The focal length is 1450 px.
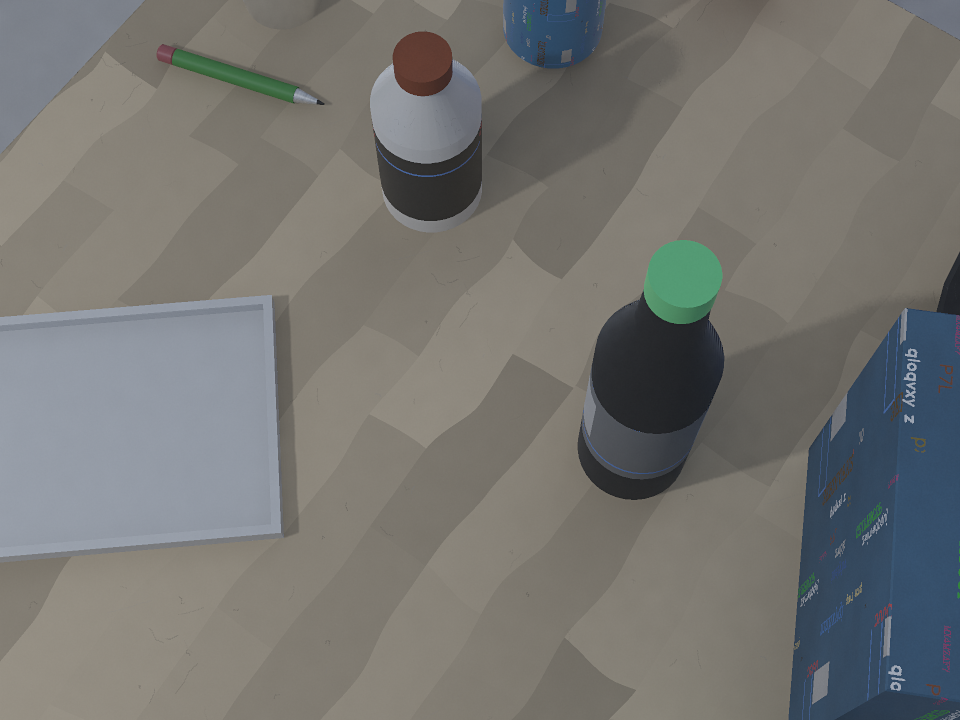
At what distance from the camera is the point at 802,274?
83.7 cm

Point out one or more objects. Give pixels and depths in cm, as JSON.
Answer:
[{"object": "bottle", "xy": [428, 135], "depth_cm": 75.2}]

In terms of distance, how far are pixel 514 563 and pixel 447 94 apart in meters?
0.25

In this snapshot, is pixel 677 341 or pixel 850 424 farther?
pixel 850 424

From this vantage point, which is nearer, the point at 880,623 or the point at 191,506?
the point at 880,623

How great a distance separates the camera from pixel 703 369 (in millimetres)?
646

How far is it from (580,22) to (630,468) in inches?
10.72

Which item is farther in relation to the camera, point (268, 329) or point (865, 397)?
point (268, 329)

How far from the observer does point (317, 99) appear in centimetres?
87.3

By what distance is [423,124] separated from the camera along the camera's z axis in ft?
2.46

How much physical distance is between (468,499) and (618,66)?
0.947ft

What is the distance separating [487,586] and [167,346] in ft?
0.74

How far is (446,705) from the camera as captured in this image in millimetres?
751

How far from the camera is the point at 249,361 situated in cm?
81.6

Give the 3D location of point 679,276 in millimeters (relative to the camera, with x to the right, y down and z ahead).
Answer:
(80, -34, 584)

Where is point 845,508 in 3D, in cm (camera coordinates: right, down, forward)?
(17.1, 6.9, 67.9)

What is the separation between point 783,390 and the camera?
2.664ft

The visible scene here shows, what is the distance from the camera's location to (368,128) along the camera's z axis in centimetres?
87.3
